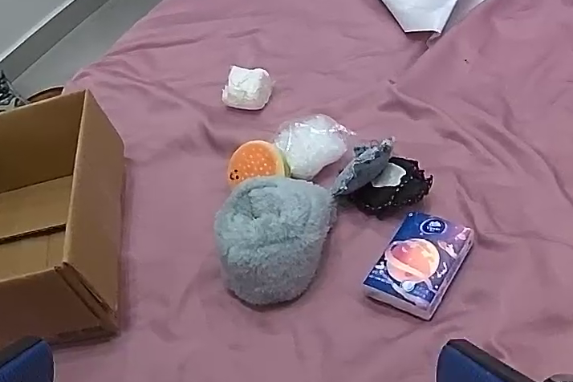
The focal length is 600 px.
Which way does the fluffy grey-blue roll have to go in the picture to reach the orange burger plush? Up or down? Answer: up
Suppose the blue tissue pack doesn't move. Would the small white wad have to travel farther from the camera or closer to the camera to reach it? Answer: closer
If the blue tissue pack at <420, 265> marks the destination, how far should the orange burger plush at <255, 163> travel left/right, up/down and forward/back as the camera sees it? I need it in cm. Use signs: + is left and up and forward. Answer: -10.8, -7.3, -9.4
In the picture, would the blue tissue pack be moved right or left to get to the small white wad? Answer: left
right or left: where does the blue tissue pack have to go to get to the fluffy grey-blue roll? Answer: left
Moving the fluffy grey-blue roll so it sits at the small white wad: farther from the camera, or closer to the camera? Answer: farther
